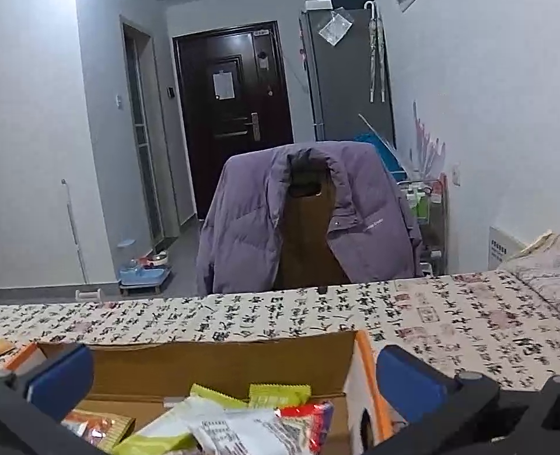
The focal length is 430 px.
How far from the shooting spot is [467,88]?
151.2cm

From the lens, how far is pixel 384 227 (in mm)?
1149

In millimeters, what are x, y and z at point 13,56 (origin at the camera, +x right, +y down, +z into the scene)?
(-1807, -1215, 2424)

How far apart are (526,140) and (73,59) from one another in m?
2.58

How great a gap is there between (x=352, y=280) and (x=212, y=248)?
0.41m

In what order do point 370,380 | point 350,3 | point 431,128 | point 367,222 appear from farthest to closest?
point 350,3 → point 431,128 → point 367,222 → point 370,380

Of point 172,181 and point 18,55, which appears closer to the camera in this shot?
point 18,55

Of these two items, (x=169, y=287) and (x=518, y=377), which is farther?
(x=169, y=287)

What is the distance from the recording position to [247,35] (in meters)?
4.44

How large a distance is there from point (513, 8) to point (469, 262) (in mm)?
1045

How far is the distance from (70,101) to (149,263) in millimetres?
1284

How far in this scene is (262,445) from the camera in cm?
22.5

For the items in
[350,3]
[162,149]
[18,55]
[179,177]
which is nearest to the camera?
[18,55]

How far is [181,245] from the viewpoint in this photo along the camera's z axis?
3860 mm

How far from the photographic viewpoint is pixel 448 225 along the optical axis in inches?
77.34

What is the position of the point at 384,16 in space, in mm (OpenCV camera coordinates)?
(727, -1419, 2635)

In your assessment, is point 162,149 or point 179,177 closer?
point 162,149

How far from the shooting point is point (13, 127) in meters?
2.54

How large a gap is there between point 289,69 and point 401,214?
3.76m

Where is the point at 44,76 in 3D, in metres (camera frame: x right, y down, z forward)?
(-1.545, -1.035, 2.466)

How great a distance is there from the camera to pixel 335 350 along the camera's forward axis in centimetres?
37.2

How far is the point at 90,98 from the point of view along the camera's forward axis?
260.7 centimetres

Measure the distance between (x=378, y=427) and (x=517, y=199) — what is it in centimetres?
122.4
